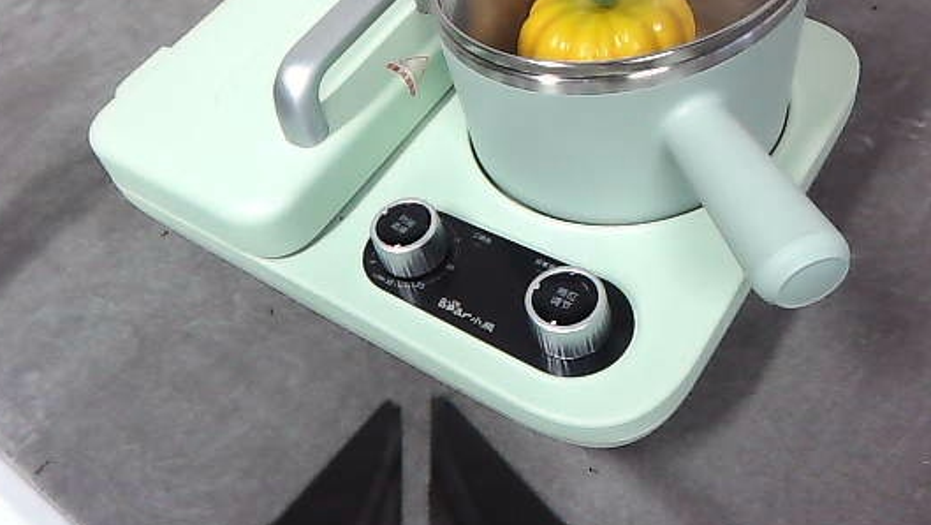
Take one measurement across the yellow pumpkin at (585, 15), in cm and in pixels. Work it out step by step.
Real size ≈ 7.4 cm
Edges: (523, 24), (685, 1)
Size in pixels = √((685 - 523)² + (24 - 1)²) = 164 px
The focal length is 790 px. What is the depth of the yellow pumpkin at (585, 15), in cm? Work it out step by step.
Distance from the camera = focal length · real size / size in pixels = 790 · 7.4 / 164 = 35.6 cm
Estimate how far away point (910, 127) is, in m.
0.417
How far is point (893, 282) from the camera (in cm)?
36.7
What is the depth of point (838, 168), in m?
0.413
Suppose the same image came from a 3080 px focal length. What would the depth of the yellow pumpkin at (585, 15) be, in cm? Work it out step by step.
Distance from the camera = focal length · real size / size in pixels = 3080 · 7.4 / 164 = 139.0 cm
